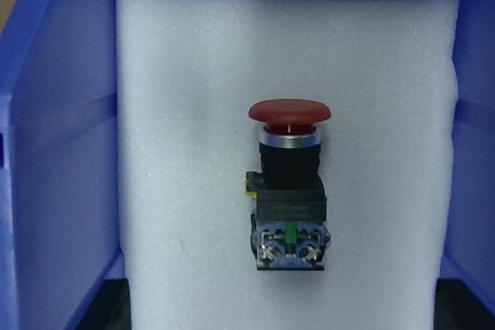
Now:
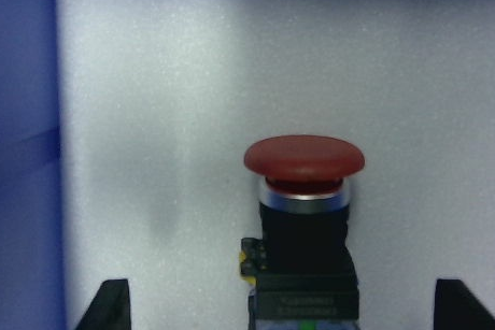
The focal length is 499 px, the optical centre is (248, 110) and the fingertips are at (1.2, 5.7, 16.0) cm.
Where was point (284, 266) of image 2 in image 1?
[276, 185]
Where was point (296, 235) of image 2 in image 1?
[284, 164]
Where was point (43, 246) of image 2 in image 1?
[107, 176]
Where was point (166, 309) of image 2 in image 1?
[191, 224]
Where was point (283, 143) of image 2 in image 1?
[276, 103]
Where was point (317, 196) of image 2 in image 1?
[298, 136]
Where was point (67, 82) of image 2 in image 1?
[123, 60]
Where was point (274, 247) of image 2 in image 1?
[270, 173]
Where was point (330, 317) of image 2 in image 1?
[307, 219]
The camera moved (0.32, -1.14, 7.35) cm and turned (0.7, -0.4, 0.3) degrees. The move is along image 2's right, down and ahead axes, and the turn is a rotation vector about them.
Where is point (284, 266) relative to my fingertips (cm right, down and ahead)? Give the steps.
In image 1: (276, 185)
Lens distortion: small
Corrected for the turn = (276, 185) rotated by (-0.7, 0.4, -0.3) degrees = (280, 191)
Parallax in y = 191 − 266 = -75 px
Pixels from centre = 191 − 110 = 81 px
Depth = (focal length × move down − pixels from centre × move ahead) / parallax = (499 × (-1.14) − 81 × 7.35) / (-75) = (-568.86 − 595.35) / (-75) = -1164.21 / (-75) = 15.5 cm
Right of the camera = (x − centre x) × depth / focal length = (284 − 248) × 15.5 / 499 = 1.1 cm
Down from the camera = (y − centre y) × depth / focal length = (266 − 110) × 15.5 / 499 = 4.8 cm
From the fingertips = (right, down, depth) − fingertips = (1.1, 4.8, 15.5) − (1.2, 5.7, 16.0) = (-0.1, -0.9, -0.5) cm
Between the fingers? yes
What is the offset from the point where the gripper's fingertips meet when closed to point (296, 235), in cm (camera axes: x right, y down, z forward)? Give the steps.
In image 1: (284, 164)
Lens distortion: small
Corrected for the turn = (284, 164) rotated by (-0.7, 0.4, -0.3) degrees = (288, 170)
Parallax in y = 170 − 235 = -65 px
Pixels from centre = 170 − 110 = 60 px
Depth = (focal length × move down − pixels from centre × move ahead) / parallax = (499 × (-1.14) − 60 × 7.35) / (-65) = (-568.86 − 441) / (-65) = -1009.86 / (-65) = 15.5 cm
Right of the camera = (x − centre x) × depth / focal length = (296 − 248) × 15.5 / 499 = 1.5 cm
Down from the camera = (y − centre y) × depth / focal length = (235 − 110) × 15.5 / 499 = 3.9 cm
From the fingertips = (right, down, depth) − fingertips = (1.5, 3.9, 15.5) − (1.2, 5.7, 16.0) = (0.3, -1.8, -0.5) cm
Between the fingers? no
